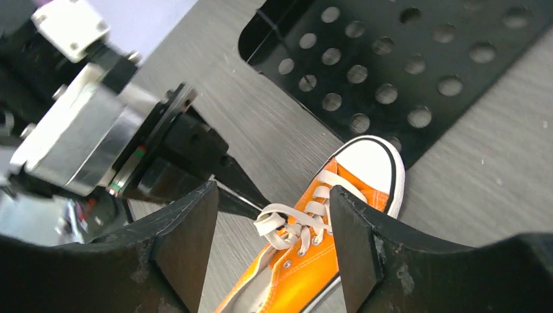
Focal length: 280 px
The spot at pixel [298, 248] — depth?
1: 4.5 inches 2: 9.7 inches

2: 9.7 inches

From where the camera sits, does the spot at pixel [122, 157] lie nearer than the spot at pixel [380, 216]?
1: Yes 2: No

2: No

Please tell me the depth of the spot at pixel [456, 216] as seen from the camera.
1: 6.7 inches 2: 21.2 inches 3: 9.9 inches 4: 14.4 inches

3: 9.9 inches

